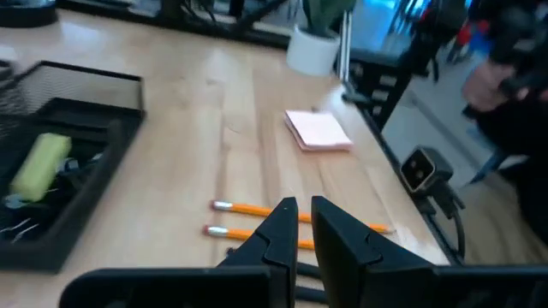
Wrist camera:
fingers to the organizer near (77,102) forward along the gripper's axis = 9.7 inches
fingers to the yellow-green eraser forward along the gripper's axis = 3.7 inches
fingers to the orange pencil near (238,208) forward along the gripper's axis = 5.6 inches
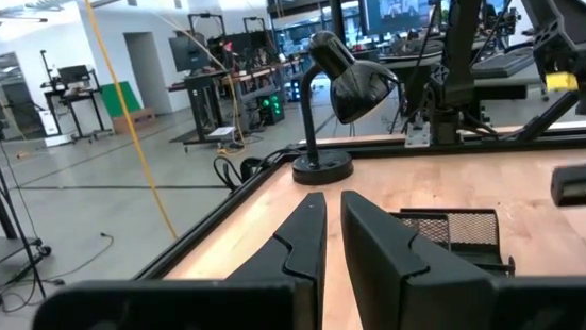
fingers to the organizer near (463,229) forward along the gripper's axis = 9.5 inches
